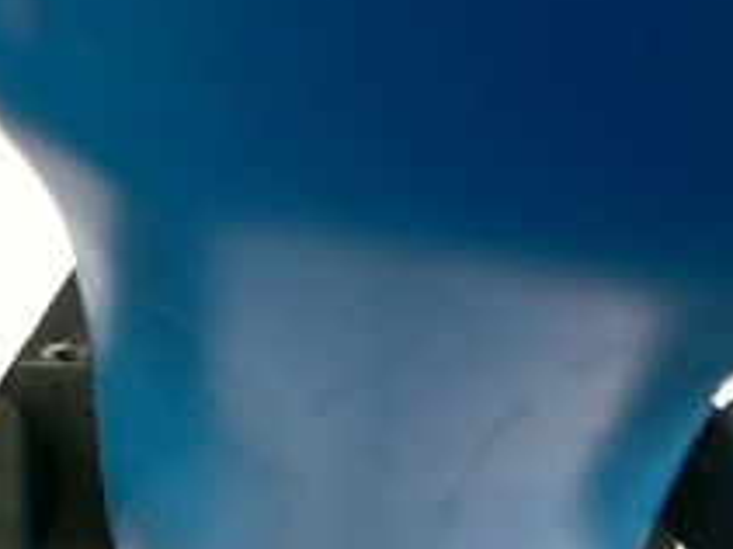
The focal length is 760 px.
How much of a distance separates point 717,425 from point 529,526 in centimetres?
2.4

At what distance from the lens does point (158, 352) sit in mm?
60

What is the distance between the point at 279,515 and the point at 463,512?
0.02m

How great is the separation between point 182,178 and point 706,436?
0.06m

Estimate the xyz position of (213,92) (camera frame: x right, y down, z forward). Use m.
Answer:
(-0.009, -0.010, 0.042)

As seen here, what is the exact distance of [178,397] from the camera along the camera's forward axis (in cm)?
6.2

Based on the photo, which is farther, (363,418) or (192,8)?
(363,418)

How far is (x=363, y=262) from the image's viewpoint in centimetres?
5.0

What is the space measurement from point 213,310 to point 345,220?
0.044 ft

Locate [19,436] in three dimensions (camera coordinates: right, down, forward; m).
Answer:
(-0.034, 0.016, 0.071)

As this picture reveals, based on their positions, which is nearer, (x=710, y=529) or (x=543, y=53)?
(x=543, y=53)

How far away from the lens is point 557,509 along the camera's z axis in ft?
0.23

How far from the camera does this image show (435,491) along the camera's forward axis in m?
0.07

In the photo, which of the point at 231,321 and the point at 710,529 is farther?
the point at 710,529

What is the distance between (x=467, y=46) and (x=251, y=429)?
35 millimetres

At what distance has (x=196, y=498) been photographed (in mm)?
68

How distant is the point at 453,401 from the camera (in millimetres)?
59

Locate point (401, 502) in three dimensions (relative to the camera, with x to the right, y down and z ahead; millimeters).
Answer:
(3, 19, 65)

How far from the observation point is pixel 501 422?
0.06 meters

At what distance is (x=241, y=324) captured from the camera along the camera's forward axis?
0.06 metres

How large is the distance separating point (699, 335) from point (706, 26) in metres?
0.03
